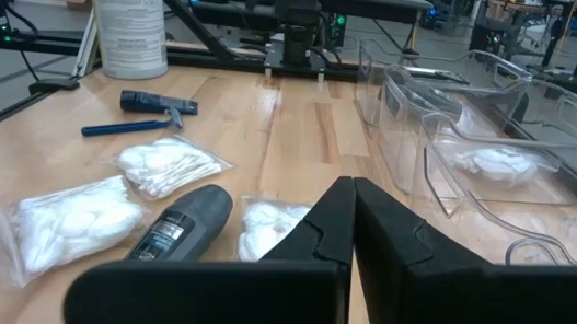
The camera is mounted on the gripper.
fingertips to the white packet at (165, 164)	306 mm
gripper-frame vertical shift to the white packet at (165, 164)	105 mm down
